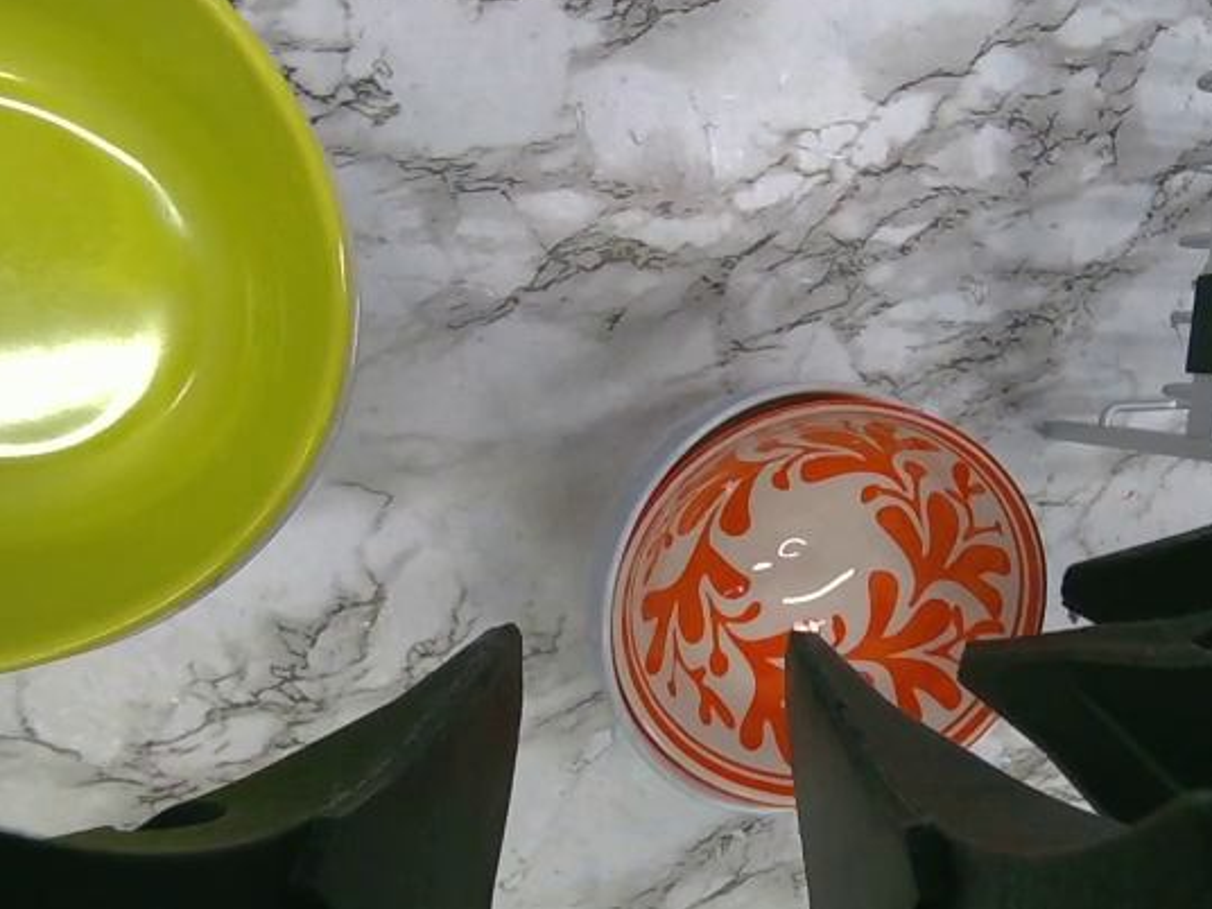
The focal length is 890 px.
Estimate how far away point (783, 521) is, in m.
0.267
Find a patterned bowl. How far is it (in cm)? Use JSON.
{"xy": [833, 514], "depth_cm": 26.8}
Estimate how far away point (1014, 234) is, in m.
0.310
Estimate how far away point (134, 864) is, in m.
0.045
